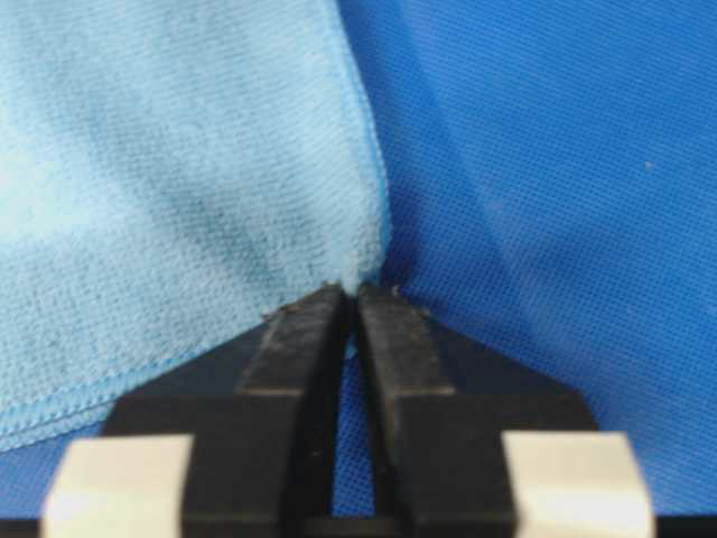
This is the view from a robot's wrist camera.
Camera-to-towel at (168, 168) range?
The camera is 0.156 m from the towel at (168, 168).
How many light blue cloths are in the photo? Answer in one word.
One
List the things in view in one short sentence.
A light blue cloth, a dark blue fabric surface and the two fingers of a gripper are in view.
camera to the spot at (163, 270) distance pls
The spot at (163, 270) sits about 0.152 m away.
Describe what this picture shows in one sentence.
A close-up view of a dark gripper with pale pads at the corner of a light blue cloth, which lies on a darker blue fabric surface.
